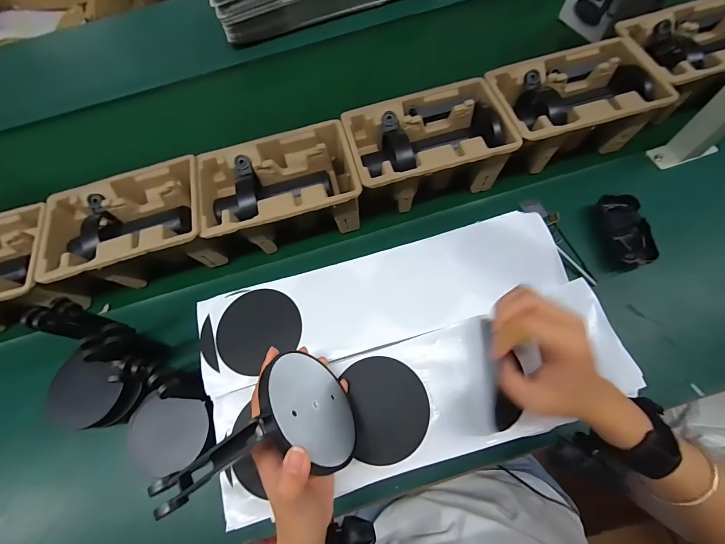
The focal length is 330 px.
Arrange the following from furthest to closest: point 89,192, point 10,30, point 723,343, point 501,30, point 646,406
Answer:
point 10,30, point 501,30, point 89,192, point 723,343, point 646,406

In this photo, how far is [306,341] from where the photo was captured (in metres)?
0.35

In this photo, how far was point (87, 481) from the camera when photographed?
41.7cm

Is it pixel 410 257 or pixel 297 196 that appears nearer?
pixel 410 257

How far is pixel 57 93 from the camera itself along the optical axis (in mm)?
987

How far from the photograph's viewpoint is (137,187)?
48.9cm

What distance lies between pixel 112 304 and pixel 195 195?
0.24m

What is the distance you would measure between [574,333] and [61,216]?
65.4cm

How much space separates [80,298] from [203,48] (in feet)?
2.95

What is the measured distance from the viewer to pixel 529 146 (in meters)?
0.50

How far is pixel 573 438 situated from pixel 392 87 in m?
1.04

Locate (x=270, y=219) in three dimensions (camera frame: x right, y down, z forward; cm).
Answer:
(-12.1, -6.9, 43.5)

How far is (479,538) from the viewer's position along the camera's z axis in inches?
15.08

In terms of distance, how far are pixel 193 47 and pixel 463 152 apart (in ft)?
3.39

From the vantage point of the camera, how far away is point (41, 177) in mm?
1017

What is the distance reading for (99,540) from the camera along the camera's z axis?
1.288 feet

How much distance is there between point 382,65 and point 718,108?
2.633 feet

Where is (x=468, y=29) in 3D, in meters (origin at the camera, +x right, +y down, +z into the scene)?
(0.278, -0.640, 0.867)

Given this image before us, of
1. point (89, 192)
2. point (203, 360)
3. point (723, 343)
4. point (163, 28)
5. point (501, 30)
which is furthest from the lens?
point (163, 28)

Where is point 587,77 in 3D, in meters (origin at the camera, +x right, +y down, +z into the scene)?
(0.345, -0.298, 0.504)

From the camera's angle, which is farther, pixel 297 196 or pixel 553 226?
pixel 553 226

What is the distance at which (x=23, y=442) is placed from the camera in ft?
1.45
